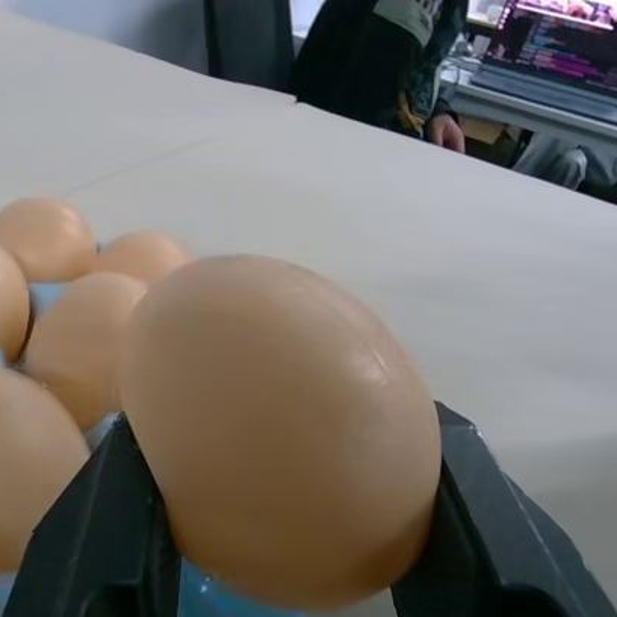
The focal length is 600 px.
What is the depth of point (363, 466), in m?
0.07
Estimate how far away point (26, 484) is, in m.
0.11
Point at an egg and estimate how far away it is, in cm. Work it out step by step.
Position in the image: (282, 412)
Edge pixels: (220, 258), (355, 600)
Size in pixels = √((355 - 220)² + (600 - 258)²) = 368 px
Actual size ≈ 4.5 cm
Distance from the camera = focal length · actual size / size in pixels = 600 · 4.5 / 368 = 7.3 cm
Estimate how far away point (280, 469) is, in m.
0.07
